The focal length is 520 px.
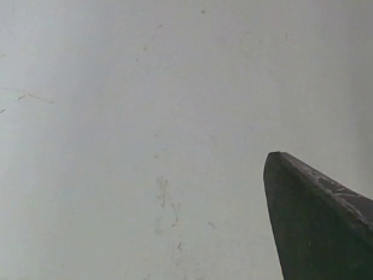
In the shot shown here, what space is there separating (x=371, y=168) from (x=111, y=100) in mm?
298

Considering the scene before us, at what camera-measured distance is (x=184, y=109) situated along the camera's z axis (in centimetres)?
47.5

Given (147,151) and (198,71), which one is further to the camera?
(198,71)

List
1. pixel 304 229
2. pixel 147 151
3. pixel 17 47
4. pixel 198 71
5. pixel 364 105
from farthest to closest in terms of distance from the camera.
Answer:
pixel 364 105 → pixel 198 71 → pixel 147 151 → pixel 17 47 → pixel 304 229

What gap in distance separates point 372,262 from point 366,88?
55.4 centimetres

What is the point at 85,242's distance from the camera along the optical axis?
1.293 ft

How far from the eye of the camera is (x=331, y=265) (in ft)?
0.352

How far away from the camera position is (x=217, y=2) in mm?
534

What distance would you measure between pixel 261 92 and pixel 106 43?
16.8cm

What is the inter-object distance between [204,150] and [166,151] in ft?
0.126

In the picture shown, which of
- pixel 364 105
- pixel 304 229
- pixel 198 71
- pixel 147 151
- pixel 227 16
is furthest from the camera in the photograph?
pixel 364 105

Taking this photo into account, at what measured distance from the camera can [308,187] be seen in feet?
0.395

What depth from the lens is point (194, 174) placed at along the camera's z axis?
0.461 meters

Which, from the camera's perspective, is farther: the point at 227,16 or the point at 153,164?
the point at 227,16

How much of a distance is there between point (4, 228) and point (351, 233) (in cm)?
31.6

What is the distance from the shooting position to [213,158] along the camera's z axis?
1.561 ft

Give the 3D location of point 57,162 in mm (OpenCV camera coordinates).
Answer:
(-102, 17, 400)

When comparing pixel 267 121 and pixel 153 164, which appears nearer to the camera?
pixel 153 164

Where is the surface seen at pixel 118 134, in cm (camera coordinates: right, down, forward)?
(-5.8, -0.5, 43.4)

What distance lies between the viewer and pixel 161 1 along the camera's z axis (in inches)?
19.57

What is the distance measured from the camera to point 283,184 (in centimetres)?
13.7

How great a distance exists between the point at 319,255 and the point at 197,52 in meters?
0.402

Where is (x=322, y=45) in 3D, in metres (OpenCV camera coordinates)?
(0.151, -0.107, 0.595)
